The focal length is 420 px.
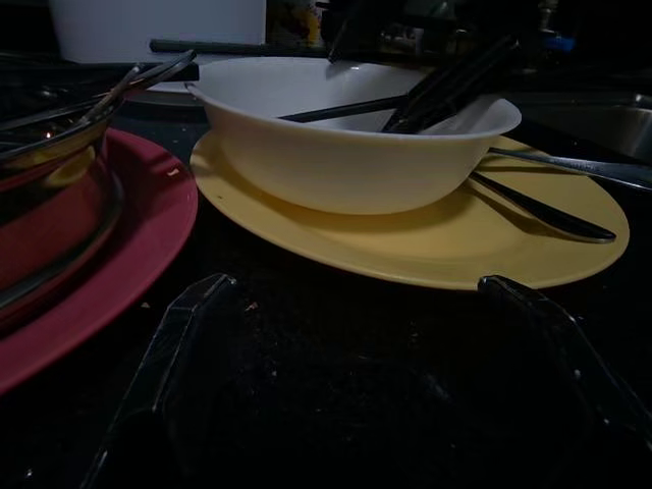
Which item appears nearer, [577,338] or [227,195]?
[577,338]

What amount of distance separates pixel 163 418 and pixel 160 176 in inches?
5.26

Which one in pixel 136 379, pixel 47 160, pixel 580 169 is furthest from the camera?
pixel 580 169

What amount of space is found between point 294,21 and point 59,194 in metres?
0.456

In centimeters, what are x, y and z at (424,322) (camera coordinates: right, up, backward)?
(3.2, -2.7, -14.0)

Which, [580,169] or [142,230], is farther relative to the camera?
[580,169]

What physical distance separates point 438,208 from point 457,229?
19 millimetres

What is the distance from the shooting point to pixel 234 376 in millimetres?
114

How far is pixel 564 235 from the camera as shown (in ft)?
0.575

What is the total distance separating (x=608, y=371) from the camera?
7.0 centimetres

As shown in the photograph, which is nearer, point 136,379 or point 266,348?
point 136,379

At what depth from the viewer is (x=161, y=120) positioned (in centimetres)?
30.6

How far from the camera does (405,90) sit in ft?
0.805

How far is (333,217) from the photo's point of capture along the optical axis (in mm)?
188

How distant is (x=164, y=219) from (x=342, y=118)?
13.5 centimetres

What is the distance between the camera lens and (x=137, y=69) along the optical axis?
0.139 m

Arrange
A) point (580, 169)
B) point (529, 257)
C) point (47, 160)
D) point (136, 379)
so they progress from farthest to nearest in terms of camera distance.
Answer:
1. point (580, 169)
2. point (529, 257)
3. point (47, 160)
4. point (136, 379)

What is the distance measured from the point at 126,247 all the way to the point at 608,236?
0.571 ft

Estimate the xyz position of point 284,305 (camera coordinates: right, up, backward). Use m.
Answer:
(-0.015, -0.022, -0.141)

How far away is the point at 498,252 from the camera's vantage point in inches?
6.84

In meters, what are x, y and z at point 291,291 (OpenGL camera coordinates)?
(-0.013, -0.018, -0.148)

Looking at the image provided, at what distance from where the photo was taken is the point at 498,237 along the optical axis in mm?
185

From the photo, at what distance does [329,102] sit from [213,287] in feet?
0.614
